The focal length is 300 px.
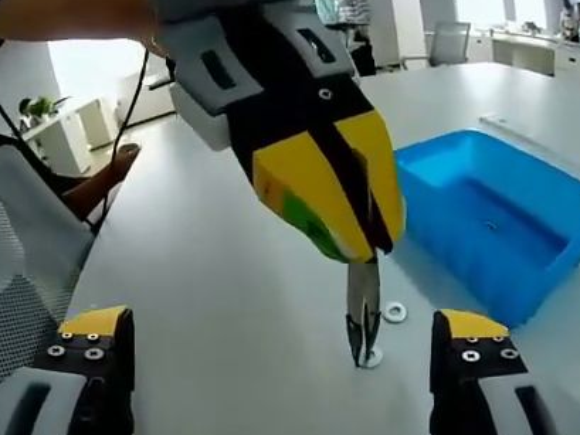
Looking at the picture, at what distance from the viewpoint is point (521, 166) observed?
202 mm

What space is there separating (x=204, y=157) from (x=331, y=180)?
38.3cm

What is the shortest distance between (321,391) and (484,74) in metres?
0.897

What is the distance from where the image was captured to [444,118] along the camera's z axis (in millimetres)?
419

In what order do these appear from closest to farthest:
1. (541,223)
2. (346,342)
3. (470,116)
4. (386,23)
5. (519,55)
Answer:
(346,342) < (541,223) < (470,116) < (519,55) < (386,23)

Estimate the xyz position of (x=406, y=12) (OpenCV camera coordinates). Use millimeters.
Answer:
(1644, -2776, 3187)

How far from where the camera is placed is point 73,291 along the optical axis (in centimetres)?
24.2

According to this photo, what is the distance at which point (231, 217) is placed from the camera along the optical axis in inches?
11.45

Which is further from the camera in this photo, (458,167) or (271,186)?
(458,167)

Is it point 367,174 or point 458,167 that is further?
point 458,167

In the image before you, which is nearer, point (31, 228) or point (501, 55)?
point (31, 228)

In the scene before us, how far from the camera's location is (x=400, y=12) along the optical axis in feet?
10.801

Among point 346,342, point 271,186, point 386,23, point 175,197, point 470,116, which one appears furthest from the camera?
point 386,23

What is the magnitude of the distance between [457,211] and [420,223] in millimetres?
45

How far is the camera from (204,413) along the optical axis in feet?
0.440

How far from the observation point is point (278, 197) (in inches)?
3.84

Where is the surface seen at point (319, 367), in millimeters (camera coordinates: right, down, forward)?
(17, 84, 152)

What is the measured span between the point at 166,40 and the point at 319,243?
106 millimetres

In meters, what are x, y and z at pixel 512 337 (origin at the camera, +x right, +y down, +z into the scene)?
(0.131, 0.077, 0.132)

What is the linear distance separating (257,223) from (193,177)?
158 mm

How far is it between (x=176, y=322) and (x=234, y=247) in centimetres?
8.5

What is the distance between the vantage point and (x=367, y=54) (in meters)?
2.218

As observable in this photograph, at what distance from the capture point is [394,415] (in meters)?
0.119
